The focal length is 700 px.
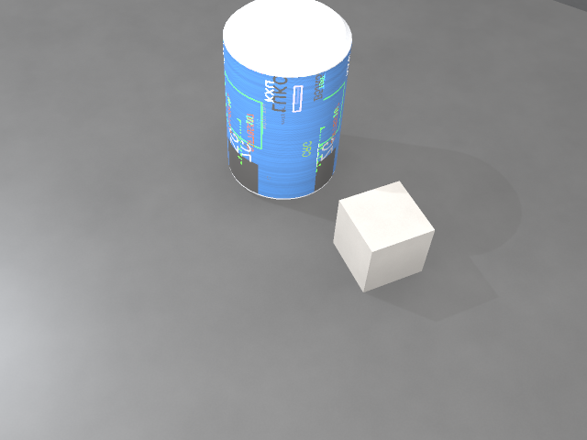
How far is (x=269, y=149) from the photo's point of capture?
420 mm

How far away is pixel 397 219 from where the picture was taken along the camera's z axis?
15.74 inches

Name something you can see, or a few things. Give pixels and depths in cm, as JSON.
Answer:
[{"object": "can", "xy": [284, 94], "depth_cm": 38.5}]

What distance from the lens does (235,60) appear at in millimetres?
384

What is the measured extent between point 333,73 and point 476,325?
0.167 meters

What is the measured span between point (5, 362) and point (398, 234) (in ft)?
0.744

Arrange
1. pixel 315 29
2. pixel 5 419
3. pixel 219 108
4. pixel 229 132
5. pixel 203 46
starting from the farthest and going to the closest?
1. pixel 203 46
2. pixel 219 108
3. pixel 229 132
4. pixel 315 29
5. pixel 5 419

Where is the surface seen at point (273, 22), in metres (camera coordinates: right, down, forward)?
(-0.011, -0.113, 0.399)

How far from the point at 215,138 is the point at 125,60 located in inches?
4.49

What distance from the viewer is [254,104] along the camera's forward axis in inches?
15.64

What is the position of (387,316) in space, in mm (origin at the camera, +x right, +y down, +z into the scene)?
(55, 56, 406)

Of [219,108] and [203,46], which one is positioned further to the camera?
[203,46]

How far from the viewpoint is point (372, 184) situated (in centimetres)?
47.1

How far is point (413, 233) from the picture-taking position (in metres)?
0.394

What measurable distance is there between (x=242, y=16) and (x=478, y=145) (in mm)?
200

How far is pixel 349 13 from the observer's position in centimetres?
59.6

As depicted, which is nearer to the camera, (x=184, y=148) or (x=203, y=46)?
(x=184, y=148)

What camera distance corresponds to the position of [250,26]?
0.395 m
